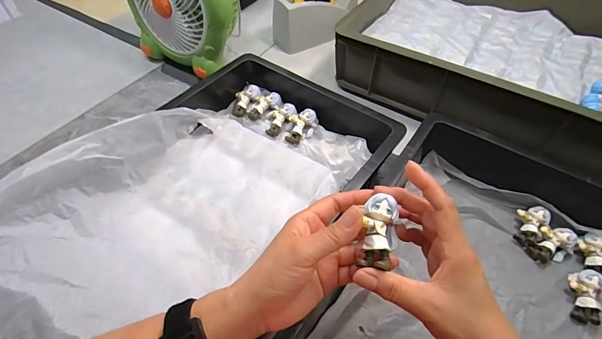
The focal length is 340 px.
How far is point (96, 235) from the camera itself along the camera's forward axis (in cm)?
37.6

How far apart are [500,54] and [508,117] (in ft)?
0.537

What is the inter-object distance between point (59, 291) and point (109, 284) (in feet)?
0.136

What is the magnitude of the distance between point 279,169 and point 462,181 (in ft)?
0.902

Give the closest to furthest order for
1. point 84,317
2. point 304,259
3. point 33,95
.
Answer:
point 304,259
point 84,317
point 33,95

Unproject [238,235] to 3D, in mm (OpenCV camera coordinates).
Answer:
(-75, 79, 404)

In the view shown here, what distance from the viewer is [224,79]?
55.8cm

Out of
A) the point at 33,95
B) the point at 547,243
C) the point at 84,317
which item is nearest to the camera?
the point at 84,317

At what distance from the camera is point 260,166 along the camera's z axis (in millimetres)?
466

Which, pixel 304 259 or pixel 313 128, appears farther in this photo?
pixel 313 128

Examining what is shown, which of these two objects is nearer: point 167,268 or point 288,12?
point 167,268

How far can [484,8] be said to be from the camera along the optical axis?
2.349 feet

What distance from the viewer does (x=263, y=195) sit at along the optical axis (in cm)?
43.6

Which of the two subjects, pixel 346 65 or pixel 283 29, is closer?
pixel 346 65

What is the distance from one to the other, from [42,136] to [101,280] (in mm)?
347

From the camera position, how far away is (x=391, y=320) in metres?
0.377

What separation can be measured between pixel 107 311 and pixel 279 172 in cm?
24.8

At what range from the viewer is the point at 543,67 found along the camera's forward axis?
0.586m

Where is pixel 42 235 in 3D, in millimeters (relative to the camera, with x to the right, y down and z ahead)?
(-270, 69, 352)

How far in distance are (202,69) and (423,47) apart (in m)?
0.409

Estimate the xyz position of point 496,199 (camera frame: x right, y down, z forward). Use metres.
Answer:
(0.282, 0.043, 0.484)

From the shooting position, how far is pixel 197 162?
470 mm

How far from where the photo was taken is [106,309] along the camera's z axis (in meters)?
0.314
